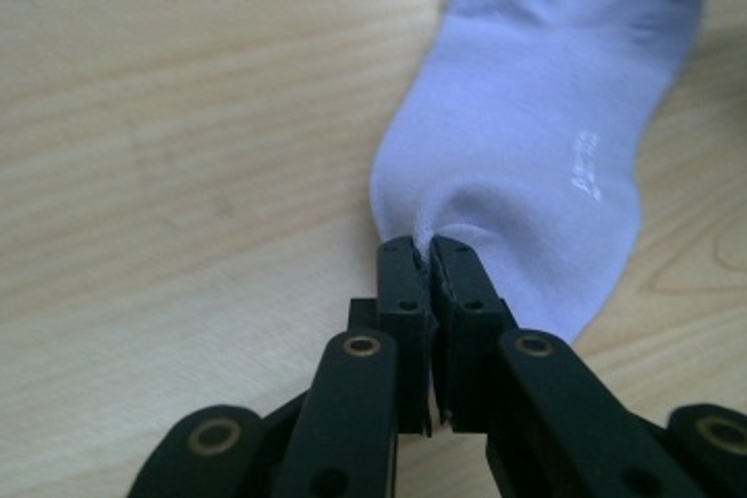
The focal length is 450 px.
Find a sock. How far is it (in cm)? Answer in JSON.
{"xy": [505, 167], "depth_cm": 13.9}
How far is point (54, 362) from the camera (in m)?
0.115
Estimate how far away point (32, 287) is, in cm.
12.1
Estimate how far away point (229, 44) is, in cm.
16.1
